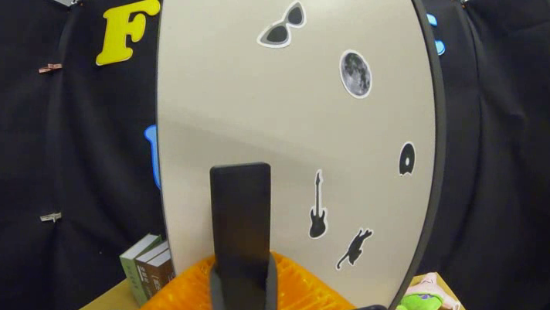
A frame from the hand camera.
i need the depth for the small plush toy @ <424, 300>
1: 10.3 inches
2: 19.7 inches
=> 2
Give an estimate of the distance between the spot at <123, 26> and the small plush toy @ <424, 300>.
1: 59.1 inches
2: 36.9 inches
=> 1
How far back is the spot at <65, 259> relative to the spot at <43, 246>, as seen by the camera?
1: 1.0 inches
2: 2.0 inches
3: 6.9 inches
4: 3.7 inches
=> 4
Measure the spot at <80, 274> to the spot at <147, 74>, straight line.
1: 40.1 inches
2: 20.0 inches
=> 1
